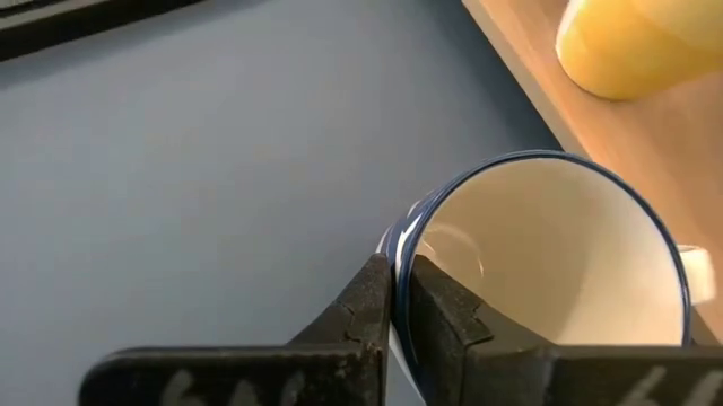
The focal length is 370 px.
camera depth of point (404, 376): 18.7 cm
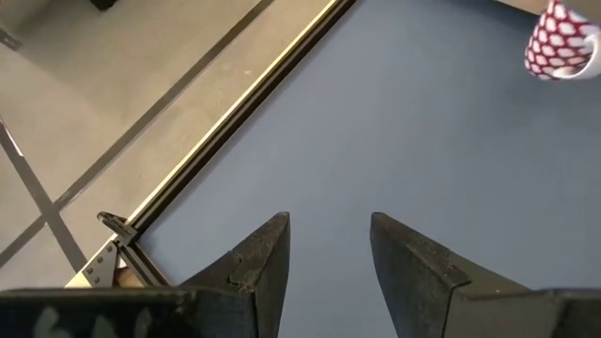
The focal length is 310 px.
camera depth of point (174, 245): 46.0 cm
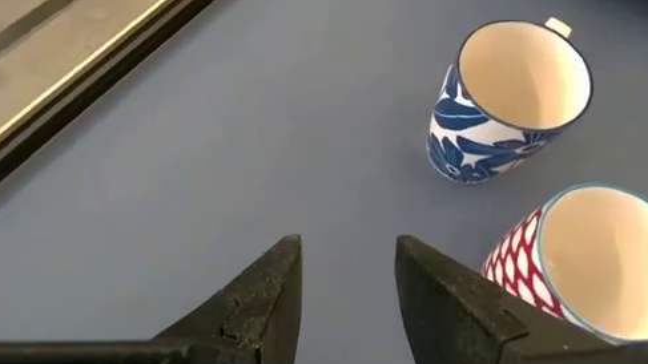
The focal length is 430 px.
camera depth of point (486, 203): 34.5 cm
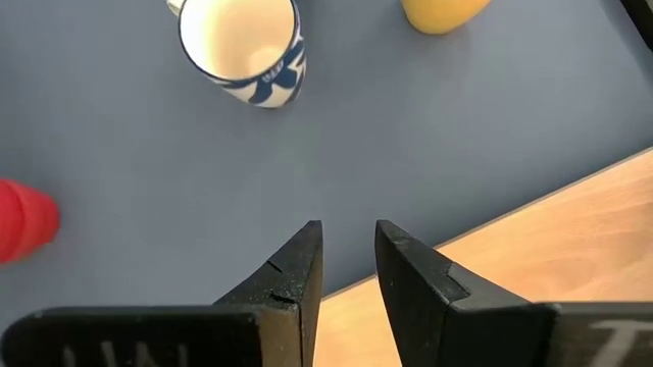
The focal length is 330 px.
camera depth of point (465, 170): 31.5 cm
